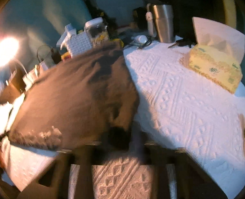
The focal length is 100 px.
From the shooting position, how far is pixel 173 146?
9.6cm

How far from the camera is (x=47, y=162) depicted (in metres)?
0.109

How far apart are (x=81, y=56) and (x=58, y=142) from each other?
0.277m

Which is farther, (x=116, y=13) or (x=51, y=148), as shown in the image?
(x=116, y=13)

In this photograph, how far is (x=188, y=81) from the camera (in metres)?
0.152

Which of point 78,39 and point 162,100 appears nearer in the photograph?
point 162,100

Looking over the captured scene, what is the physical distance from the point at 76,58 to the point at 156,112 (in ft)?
1.007

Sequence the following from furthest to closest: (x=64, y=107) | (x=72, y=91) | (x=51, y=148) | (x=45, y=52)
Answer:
(x=45, y=52), (x=72, y=91), (x=64, y=107), (x=51, y=148)

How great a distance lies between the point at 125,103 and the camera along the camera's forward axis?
0.151 m

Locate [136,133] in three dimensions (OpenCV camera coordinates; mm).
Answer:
(17, 42, 118)

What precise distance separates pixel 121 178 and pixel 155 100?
11.8 centimetres

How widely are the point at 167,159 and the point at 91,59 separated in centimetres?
29.6

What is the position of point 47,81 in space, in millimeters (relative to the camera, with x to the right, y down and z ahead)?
(-293, -68, 307)

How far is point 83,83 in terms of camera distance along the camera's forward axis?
0.206m

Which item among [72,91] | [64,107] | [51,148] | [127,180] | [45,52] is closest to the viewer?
[127,180]

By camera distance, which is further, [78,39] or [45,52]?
[45,52]

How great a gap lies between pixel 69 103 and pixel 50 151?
4.00 inches

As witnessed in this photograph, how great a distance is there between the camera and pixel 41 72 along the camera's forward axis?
366 mm

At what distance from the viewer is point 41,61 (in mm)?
376

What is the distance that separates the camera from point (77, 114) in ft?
0.498

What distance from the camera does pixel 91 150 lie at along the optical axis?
0.074 meters

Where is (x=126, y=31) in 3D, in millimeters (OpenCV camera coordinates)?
(20, -388, 473)
